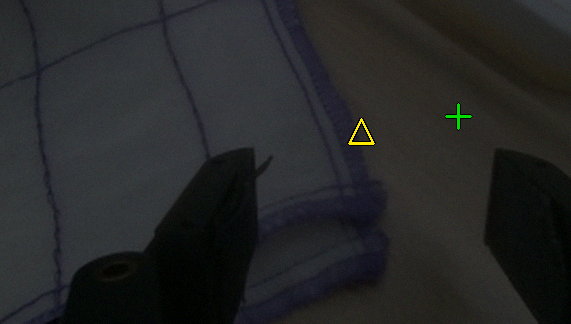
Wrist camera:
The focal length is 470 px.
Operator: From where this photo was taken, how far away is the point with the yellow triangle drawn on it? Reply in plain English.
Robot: The depth of the point with the yellow triangle drawn on it is 5.9 inches.
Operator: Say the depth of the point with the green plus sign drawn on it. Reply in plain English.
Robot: The camera is separated from the point with the green plus sign drawn on it by 5.8 inches.
